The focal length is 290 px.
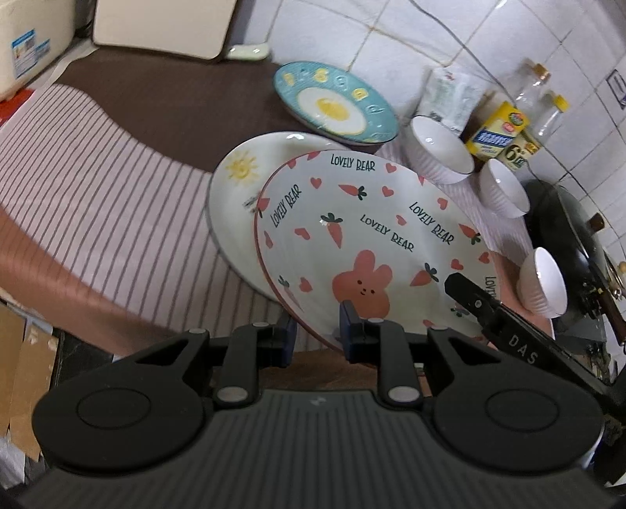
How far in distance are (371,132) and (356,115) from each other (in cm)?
4.2

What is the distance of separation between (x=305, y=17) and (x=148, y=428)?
514mm

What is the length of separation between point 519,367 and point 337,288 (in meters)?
0.144

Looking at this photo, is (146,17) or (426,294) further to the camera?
(146,17)

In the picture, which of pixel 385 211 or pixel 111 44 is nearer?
pixel 385 211

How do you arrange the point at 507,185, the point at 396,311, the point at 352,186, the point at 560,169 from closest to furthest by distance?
the point at 396,311, the point at 352,186, the point at 507,185, the point at 560,169

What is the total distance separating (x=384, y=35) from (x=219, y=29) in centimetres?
25.9

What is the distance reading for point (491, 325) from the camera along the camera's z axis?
6.04 inches

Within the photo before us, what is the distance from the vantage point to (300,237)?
208mm

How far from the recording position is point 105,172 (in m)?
0.236

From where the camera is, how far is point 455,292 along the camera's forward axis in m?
0.198

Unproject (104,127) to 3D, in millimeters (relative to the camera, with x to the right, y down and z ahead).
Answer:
(-247, -136, 258)

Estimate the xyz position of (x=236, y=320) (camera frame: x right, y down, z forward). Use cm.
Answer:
(-6.4, 6.2, 22.5)

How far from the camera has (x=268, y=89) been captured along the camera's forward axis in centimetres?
38.8

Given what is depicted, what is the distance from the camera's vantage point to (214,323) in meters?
0.218

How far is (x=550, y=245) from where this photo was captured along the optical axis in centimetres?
46.9

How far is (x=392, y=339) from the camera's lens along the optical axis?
89 mm

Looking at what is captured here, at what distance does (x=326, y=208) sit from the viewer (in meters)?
0.234

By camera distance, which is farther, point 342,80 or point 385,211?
point 342,80

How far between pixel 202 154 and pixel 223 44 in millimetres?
218

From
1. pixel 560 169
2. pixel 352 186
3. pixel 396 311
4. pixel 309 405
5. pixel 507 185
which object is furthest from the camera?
pixel 560 169

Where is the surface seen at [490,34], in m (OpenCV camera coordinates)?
(0.293, -0.350, 0.332)

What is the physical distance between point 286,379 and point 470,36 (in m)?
0.556
